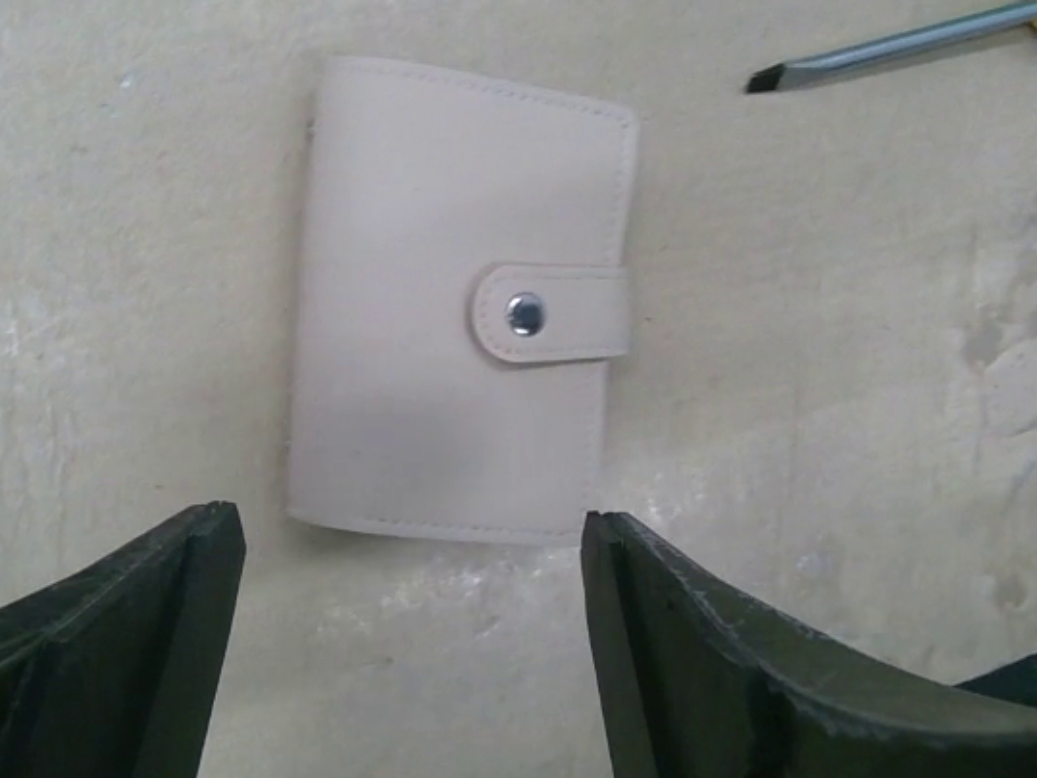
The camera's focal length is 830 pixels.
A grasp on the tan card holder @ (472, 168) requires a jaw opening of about 7.7 cm.
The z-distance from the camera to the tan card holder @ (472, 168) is 18.6 cm.
